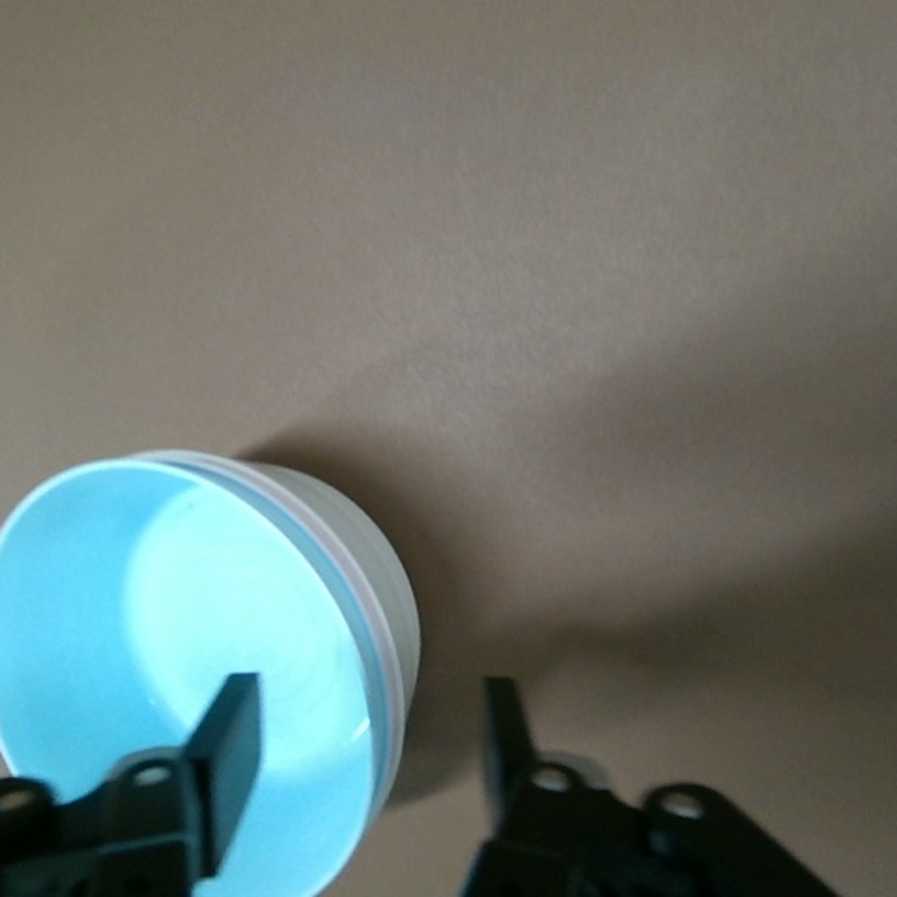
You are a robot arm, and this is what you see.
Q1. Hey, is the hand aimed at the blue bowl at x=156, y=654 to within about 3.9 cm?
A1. nope

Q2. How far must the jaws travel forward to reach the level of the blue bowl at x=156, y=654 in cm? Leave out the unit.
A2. 7

